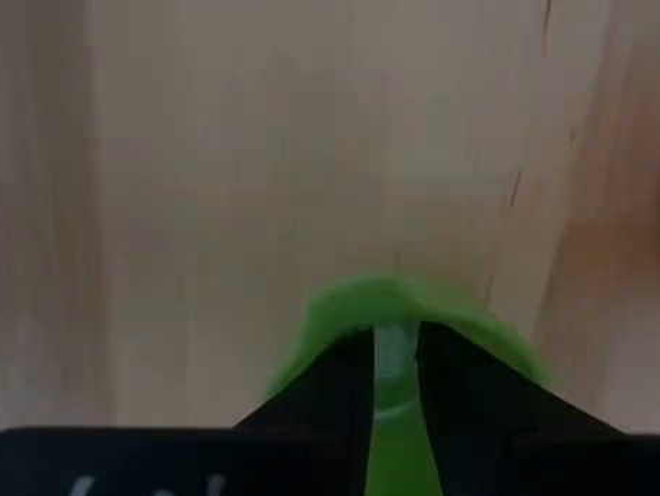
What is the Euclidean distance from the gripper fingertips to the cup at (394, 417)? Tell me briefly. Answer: The cup at (394, 417) is 0.021 m away.
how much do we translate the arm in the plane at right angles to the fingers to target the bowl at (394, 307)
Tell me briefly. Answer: The move is 0.002 m left and 0.008 m up.
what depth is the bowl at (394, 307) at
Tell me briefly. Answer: Its depth is about 0.110 m.
